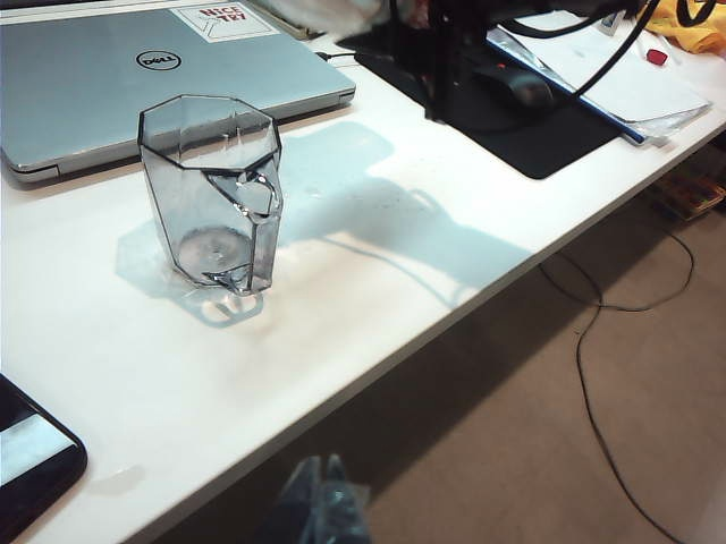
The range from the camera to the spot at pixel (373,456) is 110 cm.
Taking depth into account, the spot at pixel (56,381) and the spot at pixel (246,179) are 15 cm apart.
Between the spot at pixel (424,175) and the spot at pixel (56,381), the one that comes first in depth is the spot at pixel (56,381).
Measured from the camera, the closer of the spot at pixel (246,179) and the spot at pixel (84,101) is the spot at pixel (246,179).
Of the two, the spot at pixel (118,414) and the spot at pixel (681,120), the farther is the spot at pixel (681,120).
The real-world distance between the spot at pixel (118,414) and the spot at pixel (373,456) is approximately 89 cm.
